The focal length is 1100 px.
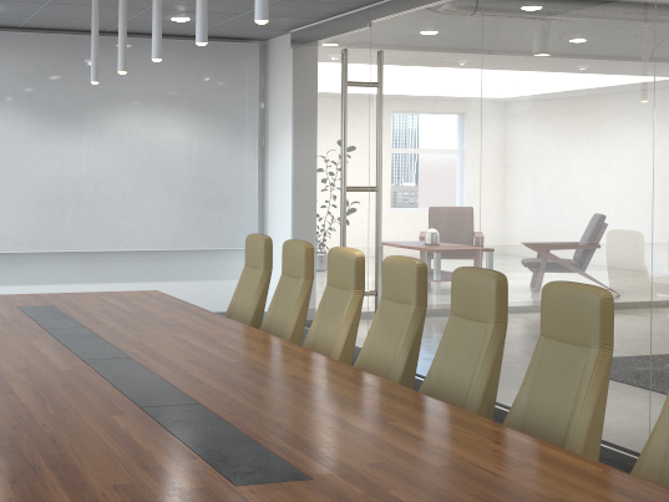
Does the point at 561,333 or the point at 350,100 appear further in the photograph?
the point at 350,100

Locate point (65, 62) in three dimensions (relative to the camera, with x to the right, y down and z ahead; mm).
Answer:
(-3037, -2125, 12191)

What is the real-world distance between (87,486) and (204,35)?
11.6 ft

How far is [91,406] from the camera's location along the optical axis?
4.58m

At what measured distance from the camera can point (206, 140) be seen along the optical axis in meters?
12.9

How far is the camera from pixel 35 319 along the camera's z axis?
722cm

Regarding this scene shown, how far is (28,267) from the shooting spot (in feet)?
40.6

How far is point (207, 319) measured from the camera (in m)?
7.39

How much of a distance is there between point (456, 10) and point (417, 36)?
670mm

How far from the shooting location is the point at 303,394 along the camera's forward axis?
16.3 ft

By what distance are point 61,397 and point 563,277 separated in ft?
14.1

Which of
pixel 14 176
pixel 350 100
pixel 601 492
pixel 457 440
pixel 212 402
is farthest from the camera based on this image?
pixel 14 176

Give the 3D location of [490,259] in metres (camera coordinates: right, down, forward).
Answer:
(1.21, 0.06, 8.83)

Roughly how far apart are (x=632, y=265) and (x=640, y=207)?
0.38 metres

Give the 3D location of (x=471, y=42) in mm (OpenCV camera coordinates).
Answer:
(1101, -1683, 8997)

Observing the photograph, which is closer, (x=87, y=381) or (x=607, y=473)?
(x=607, y=473)

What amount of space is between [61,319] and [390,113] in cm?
422

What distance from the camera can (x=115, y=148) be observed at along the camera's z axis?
12.5 metres

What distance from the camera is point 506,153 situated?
8.59m

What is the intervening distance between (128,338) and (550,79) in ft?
11.9

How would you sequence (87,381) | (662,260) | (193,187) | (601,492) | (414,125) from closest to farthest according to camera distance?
(601,492)
(87,381)
(662,260)
(414,125)
(193,187)

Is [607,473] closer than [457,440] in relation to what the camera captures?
Yes

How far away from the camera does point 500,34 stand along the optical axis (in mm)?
8622
